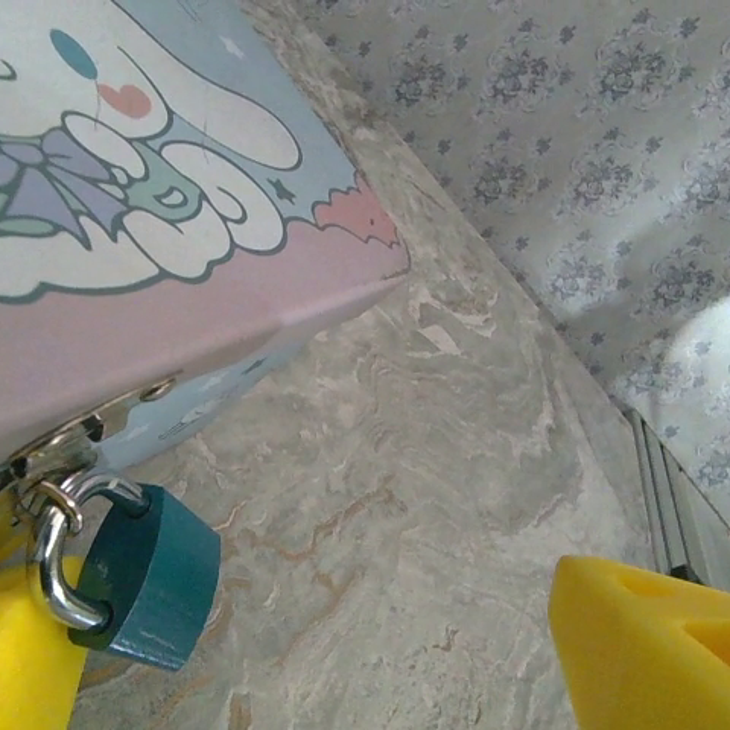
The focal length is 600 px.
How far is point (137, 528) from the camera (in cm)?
8.5
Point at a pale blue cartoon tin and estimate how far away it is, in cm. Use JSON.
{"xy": [76, 228], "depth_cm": 5.6}
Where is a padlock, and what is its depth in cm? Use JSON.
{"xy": [155, 571], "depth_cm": 8.1}
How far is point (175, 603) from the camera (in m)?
0.082
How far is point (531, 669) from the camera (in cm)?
21.2
